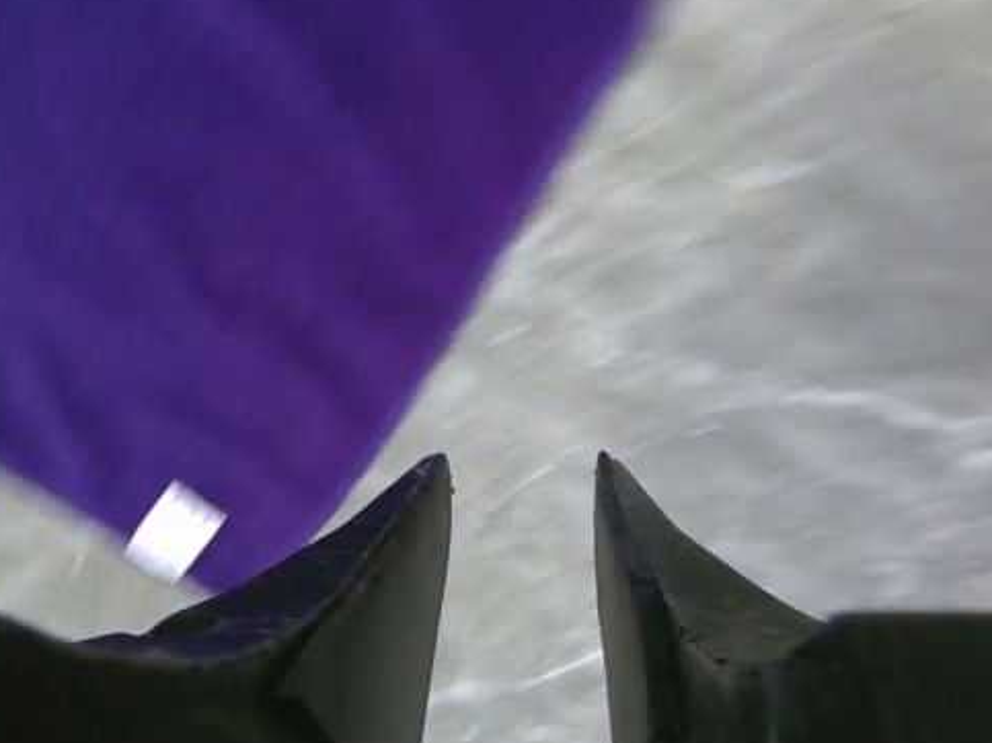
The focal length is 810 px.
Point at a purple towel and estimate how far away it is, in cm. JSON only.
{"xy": [218, 142], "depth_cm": 23.5}
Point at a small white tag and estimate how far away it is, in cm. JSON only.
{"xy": [183, 522], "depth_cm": 31.2}
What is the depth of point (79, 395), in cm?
28.7
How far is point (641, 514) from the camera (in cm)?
11.3
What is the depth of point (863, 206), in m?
0.23
